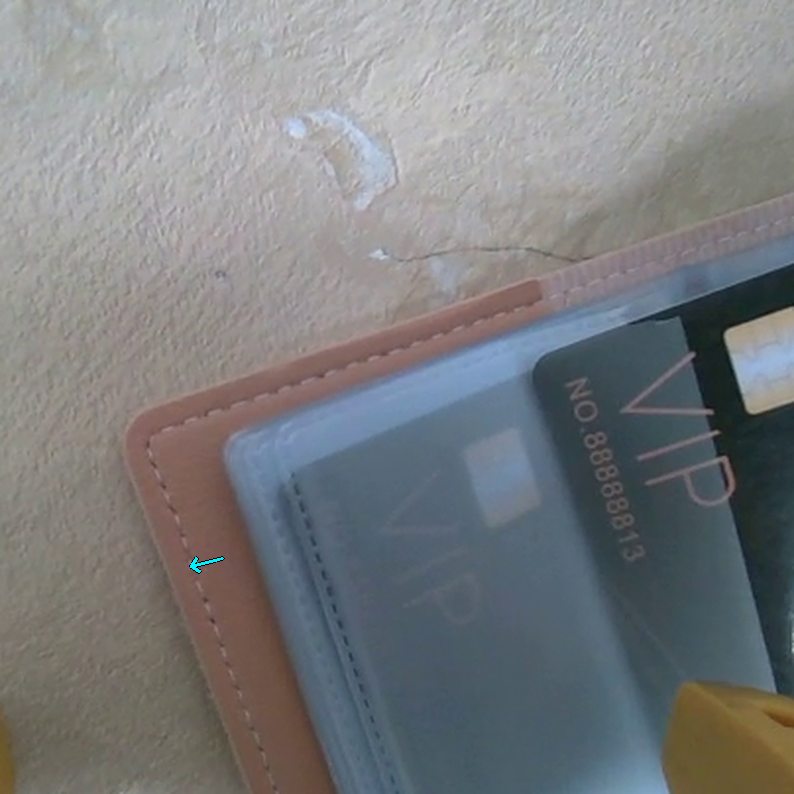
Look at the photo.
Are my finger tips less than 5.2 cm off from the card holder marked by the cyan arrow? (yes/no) yes
